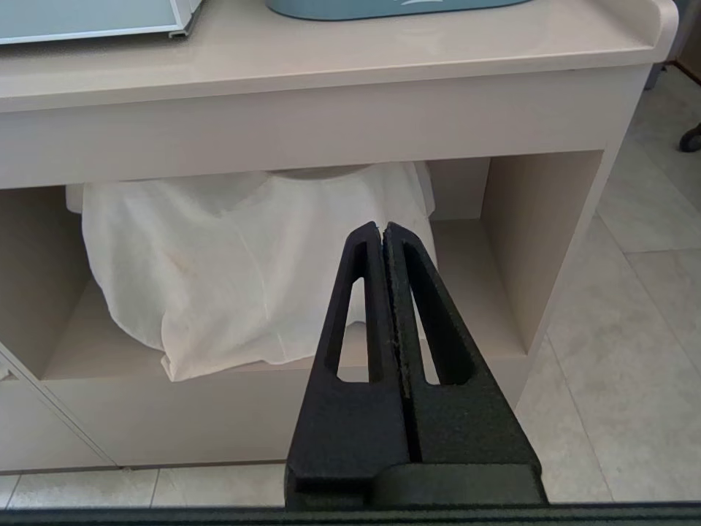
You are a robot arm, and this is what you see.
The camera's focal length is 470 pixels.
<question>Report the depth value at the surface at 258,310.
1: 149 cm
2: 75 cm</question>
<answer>2</answer>
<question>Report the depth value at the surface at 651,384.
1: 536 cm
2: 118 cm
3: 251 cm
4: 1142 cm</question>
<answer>2</answer>
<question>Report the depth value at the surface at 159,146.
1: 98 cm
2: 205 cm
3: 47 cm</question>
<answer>3</answer>
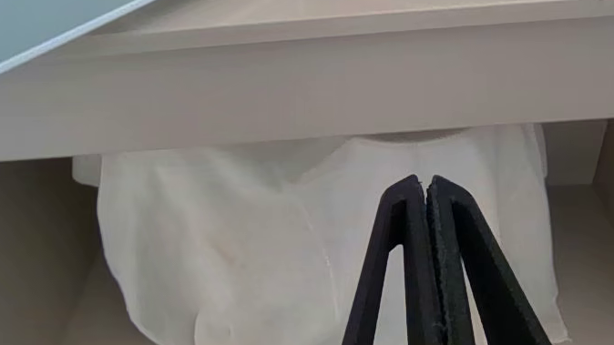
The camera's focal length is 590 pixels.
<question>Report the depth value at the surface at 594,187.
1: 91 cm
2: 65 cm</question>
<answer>1</answer>
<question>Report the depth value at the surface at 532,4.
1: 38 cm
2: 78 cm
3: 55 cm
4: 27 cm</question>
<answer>1</answer>
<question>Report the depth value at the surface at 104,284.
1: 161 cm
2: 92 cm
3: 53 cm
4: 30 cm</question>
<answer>2</answer>
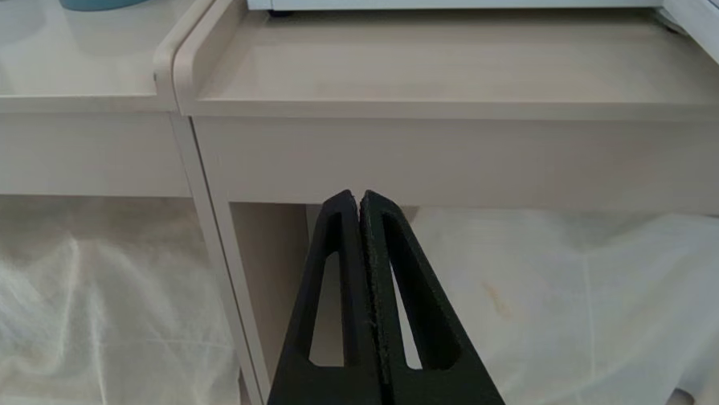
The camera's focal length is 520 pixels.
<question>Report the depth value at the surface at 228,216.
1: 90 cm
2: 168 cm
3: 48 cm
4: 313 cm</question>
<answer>3</answer>
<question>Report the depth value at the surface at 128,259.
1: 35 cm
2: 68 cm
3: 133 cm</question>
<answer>2</answer>
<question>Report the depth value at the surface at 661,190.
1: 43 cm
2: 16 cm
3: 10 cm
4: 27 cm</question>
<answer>1</answer>
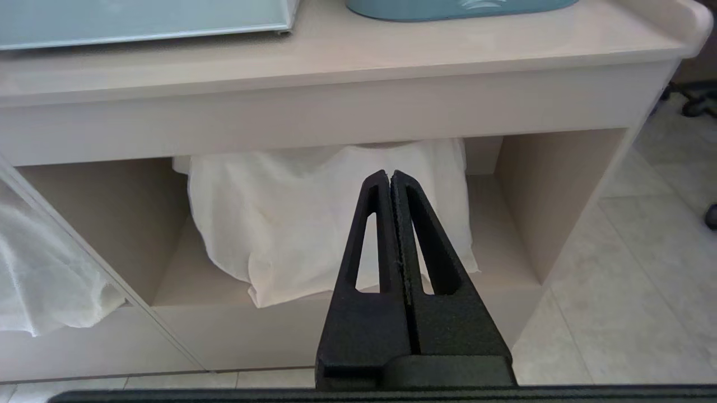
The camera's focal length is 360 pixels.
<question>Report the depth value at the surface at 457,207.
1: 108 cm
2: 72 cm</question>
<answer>2</answer>
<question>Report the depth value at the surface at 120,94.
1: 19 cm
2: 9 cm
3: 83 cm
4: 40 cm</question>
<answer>4</answer>
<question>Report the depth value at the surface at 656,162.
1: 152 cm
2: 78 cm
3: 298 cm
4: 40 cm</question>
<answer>1</answer>
